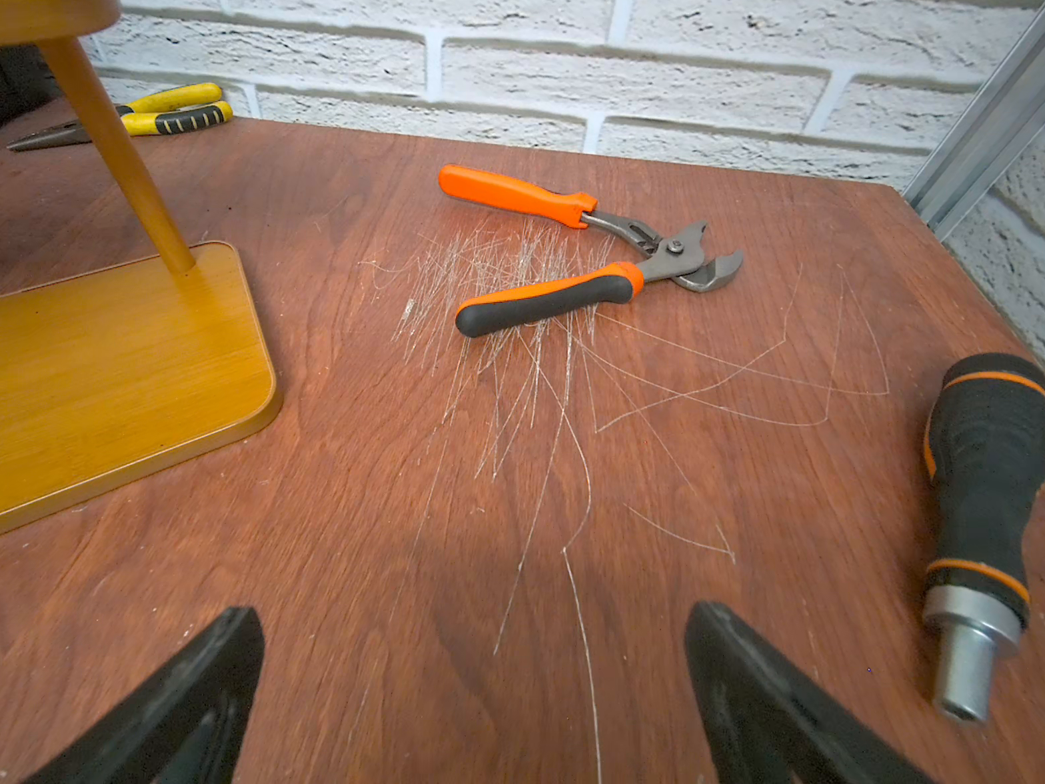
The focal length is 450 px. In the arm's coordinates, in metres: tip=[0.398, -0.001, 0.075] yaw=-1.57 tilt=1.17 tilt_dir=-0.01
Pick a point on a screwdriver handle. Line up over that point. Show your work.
Screwdriver handle: pixel (988, 432)
Where the gripper would land: (472, 686)
Offset right in the picture ≈ 0.206 m
Offset up in the picture ≈ 0.081 m
Picture right, in the arm's axes = (cos(yaw), sin(yaw)) = (cos(-1.57), sin(-1.57)) = (0.001, -1.000)
Picture up, in the arm's axes = (-sin(yaw), cos(yaw)) = (1.000, 0.001)
Move = offset right × picture right + offset up × picture up = 0.206 × (0.001, -1.000) + 0.081 × (1.000, 0.001) = (0.081, -0.206) m
New position = tip + move = (0.398, -0.001) + (0.081, -0.206) = (0.479, -0.207) m
Distance to move = √(0.081² + (-0.206)²) = 0.221 m
Already lined up (within 0.02 m)? 0.221 ≥ 0.02, so no
